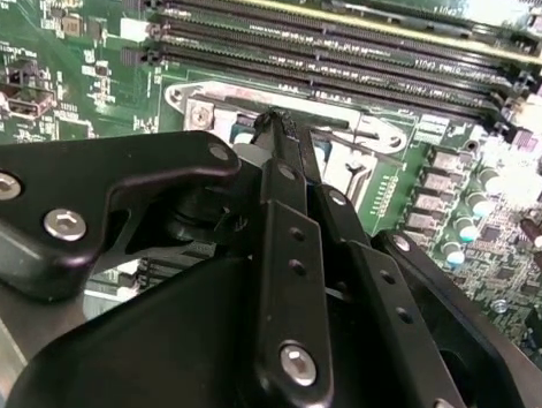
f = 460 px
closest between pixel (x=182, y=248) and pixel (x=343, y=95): pixel (x=182, y=248)
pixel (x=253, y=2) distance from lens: 13.7 cm
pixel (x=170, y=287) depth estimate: 7.9 cm
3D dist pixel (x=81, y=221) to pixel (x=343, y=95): 13.1 cm
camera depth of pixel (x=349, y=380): 7.9 cm
